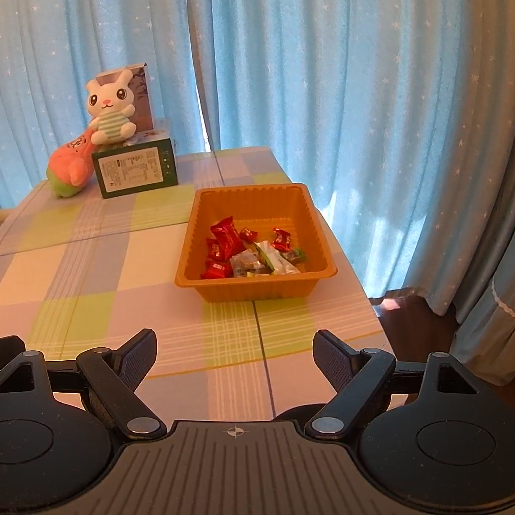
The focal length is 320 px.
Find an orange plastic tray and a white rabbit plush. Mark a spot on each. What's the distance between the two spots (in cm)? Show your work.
Orange plastic tray: at (260, 208), depth ~ 62.1 cm
White rabbit plush: at (110, 107), depth ~ 66.4 cm
Gap across the image ~ 44.2 cm
Depth gap = 66.4 - 62.1 = 4.3 cm
Straight-line distance = sqrt(gap across the image**2 + depth gap**2) = sqrt(44.2**2 + 4.3**2) = 44.4 cm
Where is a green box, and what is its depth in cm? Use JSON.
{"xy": [136, 165], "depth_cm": 73.1}
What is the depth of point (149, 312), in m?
0.461
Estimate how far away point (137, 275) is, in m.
0.530
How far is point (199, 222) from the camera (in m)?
0.550
